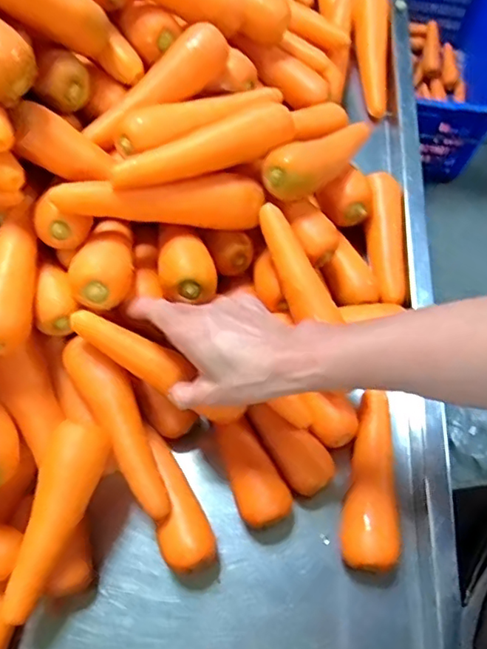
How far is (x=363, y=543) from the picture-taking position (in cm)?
46.5

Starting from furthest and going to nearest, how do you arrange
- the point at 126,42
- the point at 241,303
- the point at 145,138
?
the point at 126,42 > the point at 145,138 > the point at 241,303

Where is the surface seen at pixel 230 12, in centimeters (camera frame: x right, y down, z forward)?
(-1.2, -31.0, 59.4)

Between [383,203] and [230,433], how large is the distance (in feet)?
0.985

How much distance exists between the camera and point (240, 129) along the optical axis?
1.621 feet

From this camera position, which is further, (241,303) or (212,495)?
(212,495)

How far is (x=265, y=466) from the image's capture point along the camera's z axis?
1.632ft

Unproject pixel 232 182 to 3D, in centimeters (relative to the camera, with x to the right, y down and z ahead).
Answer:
(-0.9, -12.5, 51.3)

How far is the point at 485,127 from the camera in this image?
1.444 m

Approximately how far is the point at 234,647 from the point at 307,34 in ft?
2.119

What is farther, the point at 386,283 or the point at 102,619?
the point at 386,283

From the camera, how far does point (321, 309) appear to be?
0.495 meters

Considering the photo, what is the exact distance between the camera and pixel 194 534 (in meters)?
0.473

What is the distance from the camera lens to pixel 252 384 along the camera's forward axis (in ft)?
1.336

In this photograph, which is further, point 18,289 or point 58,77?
point 58,77

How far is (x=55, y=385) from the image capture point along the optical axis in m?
0.506

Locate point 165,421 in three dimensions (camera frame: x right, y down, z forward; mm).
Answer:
(-73, 91, 523)

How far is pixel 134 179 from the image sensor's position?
0.473 m

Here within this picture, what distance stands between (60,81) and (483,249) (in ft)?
4.596

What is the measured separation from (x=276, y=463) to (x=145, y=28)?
418 mm

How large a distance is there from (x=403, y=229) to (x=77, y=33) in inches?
14.15

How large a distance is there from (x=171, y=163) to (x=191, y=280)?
9.6 centimetres

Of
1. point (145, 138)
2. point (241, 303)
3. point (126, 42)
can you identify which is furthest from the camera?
point (126, 42)
